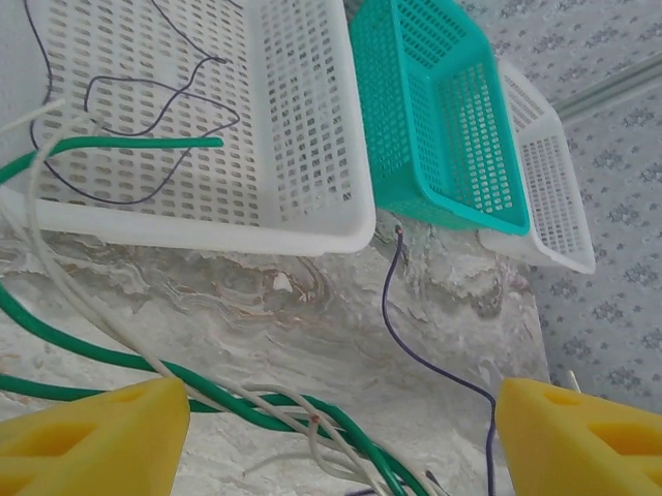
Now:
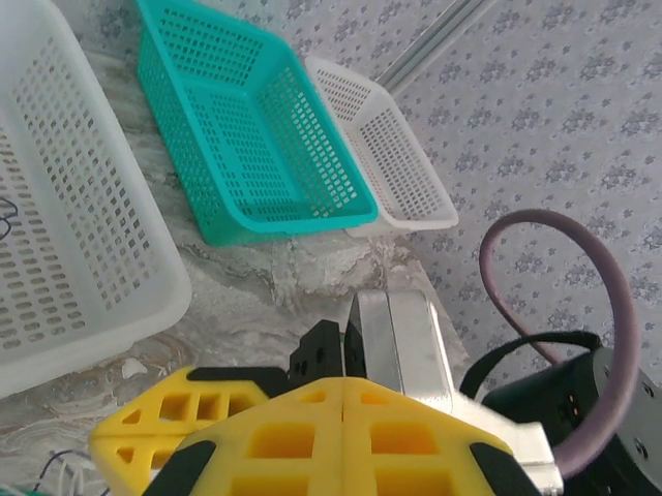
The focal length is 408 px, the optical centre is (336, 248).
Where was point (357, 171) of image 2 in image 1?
[520, 182]
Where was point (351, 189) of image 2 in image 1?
[507, 198]
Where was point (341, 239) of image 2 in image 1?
[473, 245]
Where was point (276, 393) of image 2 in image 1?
moved
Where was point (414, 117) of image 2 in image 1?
[578, 153]
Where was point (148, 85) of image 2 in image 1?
[358, 39]
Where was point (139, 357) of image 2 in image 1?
[289, 275]
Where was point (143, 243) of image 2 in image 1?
[341, 171]
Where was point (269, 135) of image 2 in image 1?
[438, 123]
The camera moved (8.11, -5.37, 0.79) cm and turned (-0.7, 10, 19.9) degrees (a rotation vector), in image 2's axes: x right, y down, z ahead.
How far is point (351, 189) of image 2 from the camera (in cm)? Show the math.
Same point in image 1: (507, 198)
Lens distortion: small
Without the rotation = (507, 198) rotated by (0.7, -10, -19.9) degrees = (404, 155)
Shift in x = 404 − 351 = 53 px
Pixels from centre = 404 − 336 = 68 px
Depth = (focal length × move right − pixels from centre × move ahead) ÷ shift = (408 × 8.11 − 68 × 0.79) ÷ 53 = (3308.88 − 53.72) ÷ 53 = 3255.16 ÷ 53 = 61.4 cm
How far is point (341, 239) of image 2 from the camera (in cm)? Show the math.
Same point in image 1: (473, 245)
Lens distortion: small
Without the rotation = (473, 245) rotated by (0.7, -10, -19.9) degrees = (389, 208)
Shift in x = 389 − 341 = 48 px
Pixels from centre = 389 − 336 = 53 px
Depth = (focal length × move right − pixels from centre × move ahead) ÷ shift = (408 × 8.11 − 53 × 0.79) ÷ 48 = (3308.88 − 41.87) ÷ 48 = 3267.01 ÷ 48 = 68.1 cm
